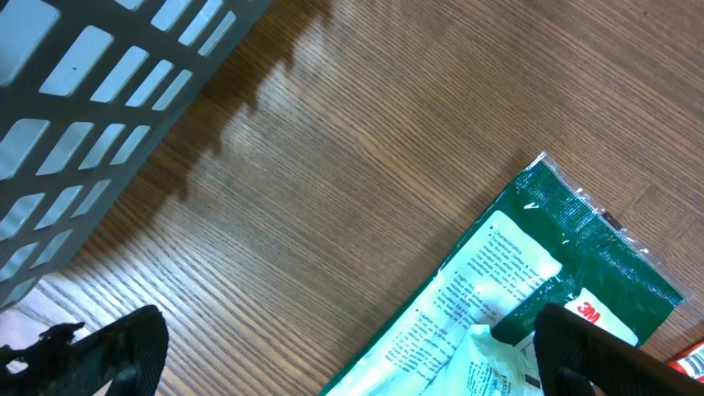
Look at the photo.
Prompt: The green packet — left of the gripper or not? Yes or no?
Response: no

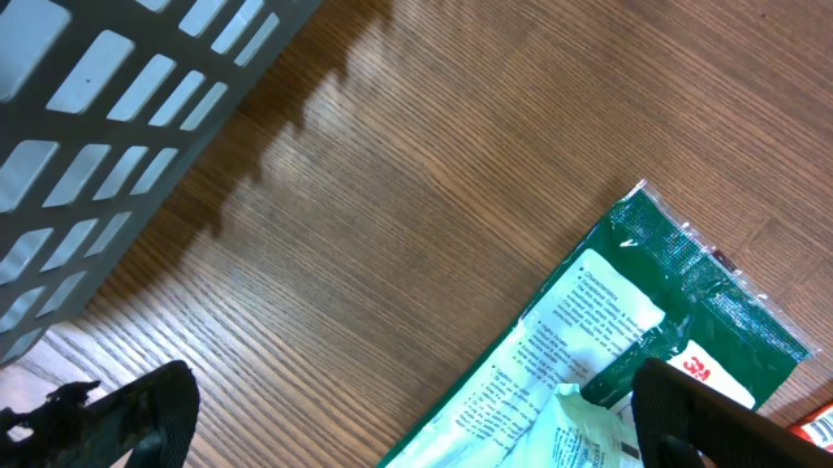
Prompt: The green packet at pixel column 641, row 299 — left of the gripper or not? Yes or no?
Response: no

